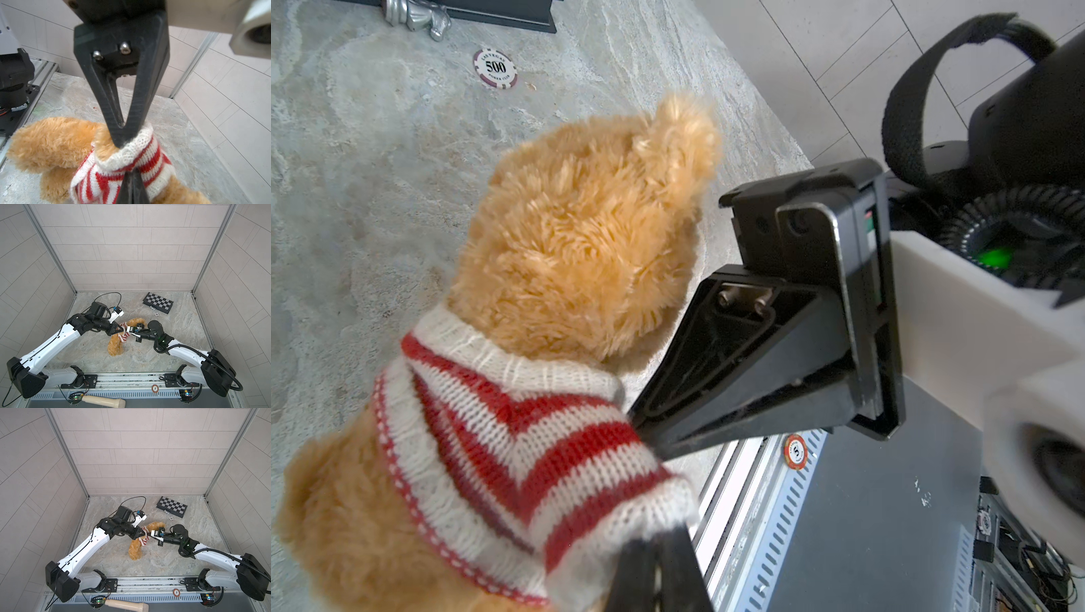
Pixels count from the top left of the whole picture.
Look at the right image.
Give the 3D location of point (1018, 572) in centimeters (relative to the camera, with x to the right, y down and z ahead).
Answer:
(61.6, 44.9, 63.3)

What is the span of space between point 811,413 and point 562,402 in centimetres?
8.0

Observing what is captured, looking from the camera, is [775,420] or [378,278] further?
[378,278]

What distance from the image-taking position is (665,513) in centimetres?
7.6

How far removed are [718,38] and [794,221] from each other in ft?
1.962

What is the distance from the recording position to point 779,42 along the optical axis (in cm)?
59.8

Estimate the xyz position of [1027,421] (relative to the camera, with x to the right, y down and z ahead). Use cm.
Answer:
(6.7, 2.1, 6.9)

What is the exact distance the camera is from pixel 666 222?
4.78 inches

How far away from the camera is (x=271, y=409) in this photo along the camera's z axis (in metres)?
0.207

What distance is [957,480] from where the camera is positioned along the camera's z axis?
619 millimetres

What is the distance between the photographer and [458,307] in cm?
10.7

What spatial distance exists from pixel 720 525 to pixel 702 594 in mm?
345

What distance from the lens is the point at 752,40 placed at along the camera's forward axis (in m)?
0.612

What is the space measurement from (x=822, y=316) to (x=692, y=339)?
0.048m

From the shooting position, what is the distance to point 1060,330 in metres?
0.079

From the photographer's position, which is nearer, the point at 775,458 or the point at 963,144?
the point at 963,144

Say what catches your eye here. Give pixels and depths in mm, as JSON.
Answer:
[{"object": "sweater", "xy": [513, 439], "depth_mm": 91}]

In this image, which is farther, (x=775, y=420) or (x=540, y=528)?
(x=775, y=420)
